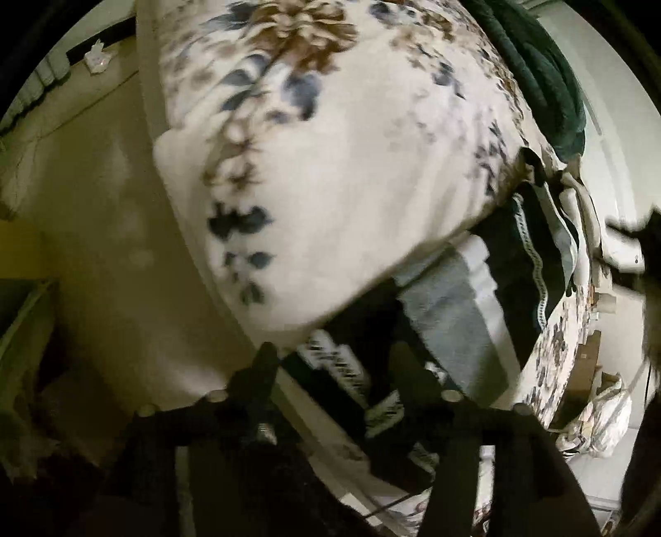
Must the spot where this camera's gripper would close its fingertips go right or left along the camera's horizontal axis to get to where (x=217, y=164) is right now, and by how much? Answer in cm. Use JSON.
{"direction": "left", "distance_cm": 8.9}

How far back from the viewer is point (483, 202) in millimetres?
243

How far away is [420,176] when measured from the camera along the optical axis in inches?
8.31

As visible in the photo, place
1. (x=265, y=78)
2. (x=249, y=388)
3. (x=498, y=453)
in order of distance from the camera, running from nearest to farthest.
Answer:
(x=498, y=453)
(x=249, y=388)
(x=265, y=78)

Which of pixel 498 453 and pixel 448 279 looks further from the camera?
pixel 448 279

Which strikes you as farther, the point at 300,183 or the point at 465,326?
the point at 465,326

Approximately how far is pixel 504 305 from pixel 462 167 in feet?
0.579

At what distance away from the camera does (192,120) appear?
6.19 inches

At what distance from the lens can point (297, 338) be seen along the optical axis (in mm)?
193

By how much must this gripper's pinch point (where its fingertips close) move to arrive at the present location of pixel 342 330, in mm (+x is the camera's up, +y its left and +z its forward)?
(-5, -9, 60)

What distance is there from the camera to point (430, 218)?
8.56 inches

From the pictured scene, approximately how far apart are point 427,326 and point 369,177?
0.143 m

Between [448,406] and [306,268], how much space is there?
0.143 meters

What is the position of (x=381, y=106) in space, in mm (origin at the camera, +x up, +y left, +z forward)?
(161, -47, 193)

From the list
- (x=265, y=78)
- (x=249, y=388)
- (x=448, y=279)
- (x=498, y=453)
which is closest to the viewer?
(x=498, y=453)

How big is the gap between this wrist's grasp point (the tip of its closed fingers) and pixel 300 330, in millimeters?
67

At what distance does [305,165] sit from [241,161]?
5.0 cm

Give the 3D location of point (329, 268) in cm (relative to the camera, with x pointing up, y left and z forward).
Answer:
(0.8, 0.1, 19.3)

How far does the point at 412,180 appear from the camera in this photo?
0.685ft

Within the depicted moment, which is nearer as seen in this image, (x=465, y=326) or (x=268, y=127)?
(x=268, y=127)

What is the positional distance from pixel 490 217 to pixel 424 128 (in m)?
0.127

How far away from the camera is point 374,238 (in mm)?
201

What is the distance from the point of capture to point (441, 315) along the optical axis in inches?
8.87

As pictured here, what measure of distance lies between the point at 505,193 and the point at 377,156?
0.211 metres

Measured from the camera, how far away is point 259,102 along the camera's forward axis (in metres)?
0.163

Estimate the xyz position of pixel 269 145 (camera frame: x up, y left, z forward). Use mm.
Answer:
(104, 48, 172)

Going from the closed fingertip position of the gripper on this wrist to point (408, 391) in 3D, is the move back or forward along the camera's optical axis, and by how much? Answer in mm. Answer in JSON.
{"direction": "back", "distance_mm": 51}
